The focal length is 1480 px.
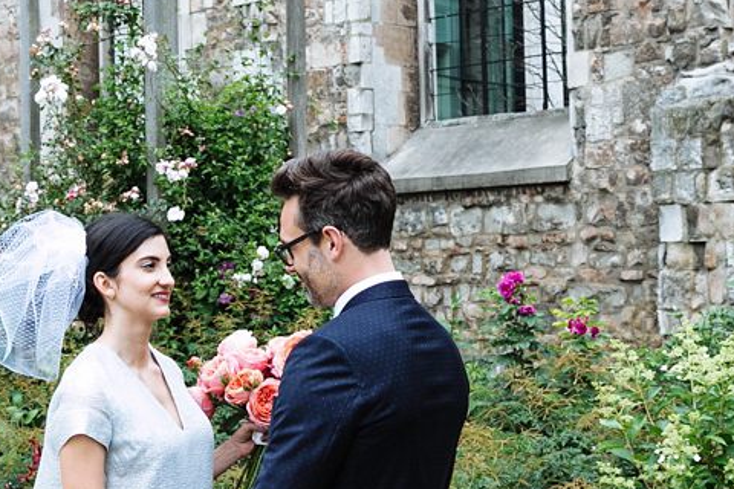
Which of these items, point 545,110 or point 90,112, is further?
point 545,110

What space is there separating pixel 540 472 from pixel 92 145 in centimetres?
335

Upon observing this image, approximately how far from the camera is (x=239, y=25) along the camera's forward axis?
10.5 metres

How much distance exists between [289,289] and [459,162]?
3645 mm

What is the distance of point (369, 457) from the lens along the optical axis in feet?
6.87

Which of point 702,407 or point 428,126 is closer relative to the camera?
point 702,407

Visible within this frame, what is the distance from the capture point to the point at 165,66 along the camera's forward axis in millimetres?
7473

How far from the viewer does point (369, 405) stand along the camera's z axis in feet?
6.78

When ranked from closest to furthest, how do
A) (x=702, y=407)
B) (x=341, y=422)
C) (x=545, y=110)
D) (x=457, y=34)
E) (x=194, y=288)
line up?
(x=341, y=422), (x=702, y=407), (x=194, y=288), (x=545, y=110), (x=457, y=34)

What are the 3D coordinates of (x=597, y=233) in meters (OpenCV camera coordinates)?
(1.43, -0.07, 9.32)

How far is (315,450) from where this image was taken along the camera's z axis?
2.06 metres

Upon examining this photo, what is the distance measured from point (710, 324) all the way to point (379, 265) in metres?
4.02

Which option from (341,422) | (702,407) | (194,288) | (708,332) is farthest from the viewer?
(194,288)

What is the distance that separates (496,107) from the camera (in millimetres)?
12732

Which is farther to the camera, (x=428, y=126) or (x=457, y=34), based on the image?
(x=457, y=34)

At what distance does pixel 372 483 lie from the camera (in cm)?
211

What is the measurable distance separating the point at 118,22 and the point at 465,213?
317 cm

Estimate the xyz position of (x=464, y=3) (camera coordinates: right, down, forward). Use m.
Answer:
(0.99, -2.46, 15.07)

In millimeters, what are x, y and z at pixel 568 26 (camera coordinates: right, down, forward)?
(1329, -1447, 9853)

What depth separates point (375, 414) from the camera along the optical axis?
207 cm

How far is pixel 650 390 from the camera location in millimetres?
4288

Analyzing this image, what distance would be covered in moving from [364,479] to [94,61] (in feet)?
35.9

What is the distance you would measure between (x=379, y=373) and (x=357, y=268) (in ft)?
0.67
